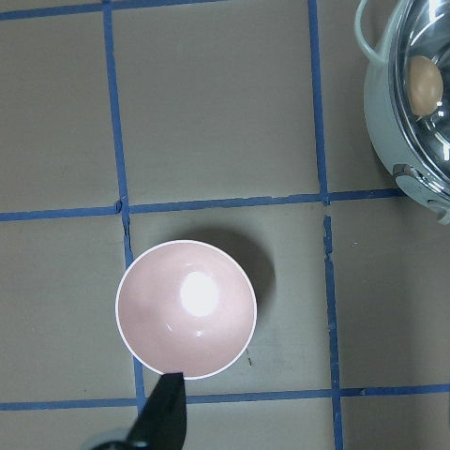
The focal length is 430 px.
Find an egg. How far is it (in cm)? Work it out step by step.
Position in the image: (425, 80)
Edges: (425, 57), (425, 115)
Size in pixels = 115 − 57 = 58 px
Real size ≈ 5.6 cm
Depth = focal length × real size ÷ size in pixels = 430 × 5.6 ÷ 58 = 41.5 cm
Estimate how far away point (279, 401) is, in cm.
53.2
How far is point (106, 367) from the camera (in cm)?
53.6
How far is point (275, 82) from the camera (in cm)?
50.5
